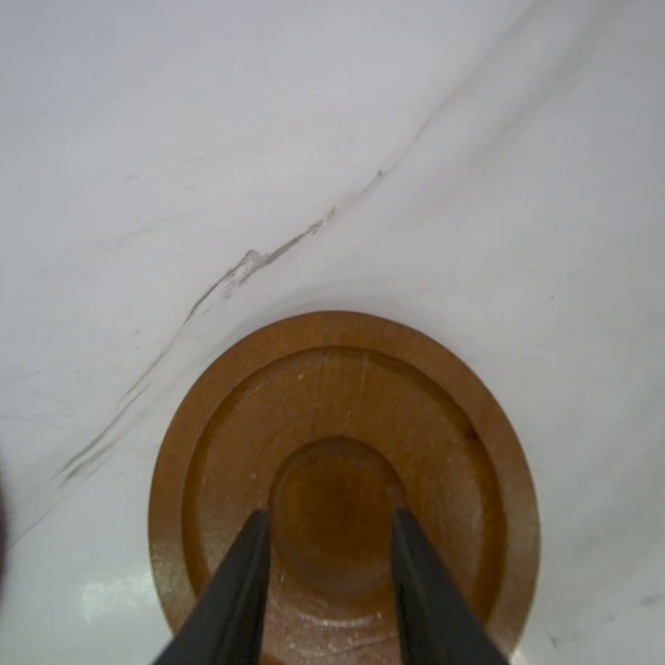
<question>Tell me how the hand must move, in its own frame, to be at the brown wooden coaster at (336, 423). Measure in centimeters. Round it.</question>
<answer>Right: 0 centimeters / up: 1 centimeter / forward: 2 centimeters</answer>
